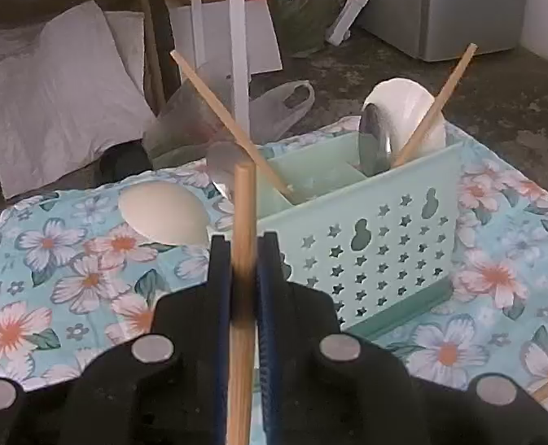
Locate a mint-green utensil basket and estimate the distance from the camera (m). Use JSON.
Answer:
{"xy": [381, 243], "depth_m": 0.330}

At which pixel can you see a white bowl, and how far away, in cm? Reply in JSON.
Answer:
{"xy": [405, 98], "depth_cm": 31.7}

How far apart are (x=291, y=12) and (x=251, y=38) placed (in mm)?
254

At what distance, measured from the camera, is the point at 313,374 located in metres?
0.082

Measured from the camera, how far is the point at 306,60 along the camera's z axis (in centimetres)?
200.4

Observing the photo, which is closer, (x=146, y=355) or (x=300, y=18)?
(x=146, y=355)

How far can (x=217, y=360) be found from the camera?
0.086 meters

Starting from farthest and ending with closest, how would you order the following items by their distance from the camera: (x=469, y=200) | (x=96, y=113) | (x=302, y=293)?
(x=96, y=113) > (x=469, y=200) > (x=302, y=293)

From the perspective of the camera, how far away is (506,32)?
1.987 meters

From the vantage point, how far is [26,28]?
127.3cm

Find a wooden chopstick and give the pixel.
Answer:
(238, 438)

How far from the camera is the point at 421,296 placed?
1.248ft

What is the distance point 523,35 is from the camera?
2093 mm

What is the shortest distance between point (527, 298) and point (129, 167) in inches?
46.19

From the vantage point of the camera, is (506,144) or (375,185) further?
(506,144)

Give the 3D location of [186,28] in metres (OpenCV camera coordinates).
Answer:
(-0.299, -0.662, 1.608)

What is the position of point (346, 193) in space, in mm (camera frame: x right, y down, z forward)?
(43, -17, 294)

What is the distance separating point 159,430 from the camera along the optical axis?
0.073 metres

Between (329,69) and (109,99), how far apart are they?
0.929m

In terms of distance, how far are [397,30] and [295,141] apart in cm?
163.0
